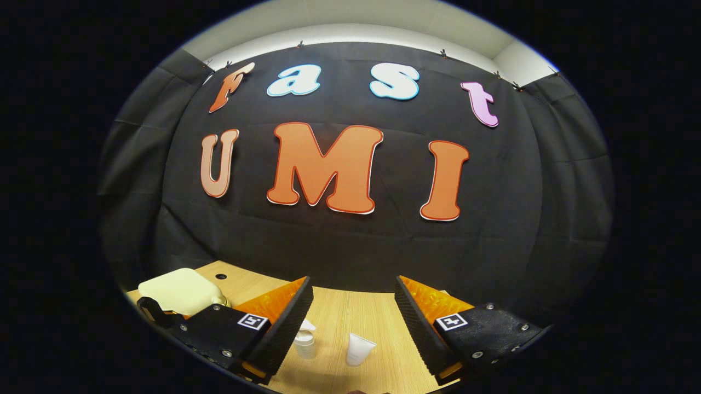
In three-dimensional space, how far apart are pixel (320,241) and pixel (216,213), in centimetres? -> 49.0 centimetres
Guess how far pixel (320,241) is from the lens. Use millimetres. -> 581 millimetres
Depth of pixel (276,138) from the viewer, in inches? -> 21.0 inches
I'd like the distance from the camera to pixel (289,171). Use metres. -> 0.540 metres
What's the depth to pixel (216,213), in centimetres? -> 58.9 centimetres
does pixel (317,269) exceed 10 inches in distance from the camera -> yep
